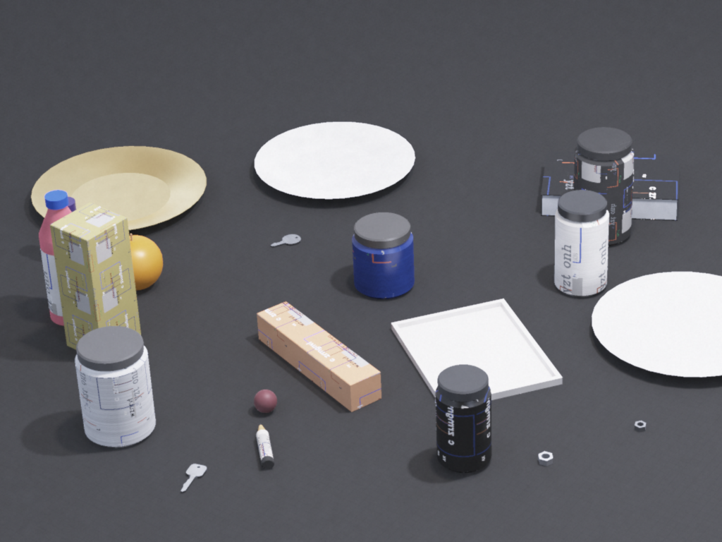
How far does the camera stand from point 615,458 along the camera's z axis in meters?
2.342

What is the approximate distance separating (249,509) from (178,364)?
1.060 ft

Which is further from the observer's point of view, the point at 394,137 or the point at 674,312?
the point at 394,137

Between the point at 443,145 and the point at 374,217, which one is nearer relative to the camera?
the point at 374,217

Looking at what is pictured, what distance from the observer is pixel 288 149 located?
9.909ft

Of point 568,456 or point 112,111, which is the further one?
point 112,111

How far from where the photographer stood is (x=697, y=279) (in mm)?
2644

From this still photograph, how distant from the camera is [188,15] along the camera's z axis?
3491 mm

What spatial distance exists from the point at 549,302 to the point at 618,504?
440mm

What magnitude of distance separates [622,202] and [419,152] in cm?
41.1

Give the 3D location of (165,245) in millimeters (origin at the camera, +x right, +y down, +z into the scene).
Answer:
(-280, -37, 2810)

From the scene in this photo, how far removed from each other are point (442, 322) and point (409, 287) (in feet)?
0.296

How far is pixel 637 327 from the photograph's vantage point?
8.439 feet

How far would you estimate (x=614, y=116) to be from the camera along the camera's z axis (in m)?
3.093

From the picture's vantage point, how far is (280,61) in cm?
331.5

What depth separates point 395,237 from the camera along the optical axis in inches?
103.02

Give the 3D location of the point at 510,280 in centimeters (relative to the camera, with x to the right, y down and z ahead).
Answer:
(20.6, 1.3, 269.1)
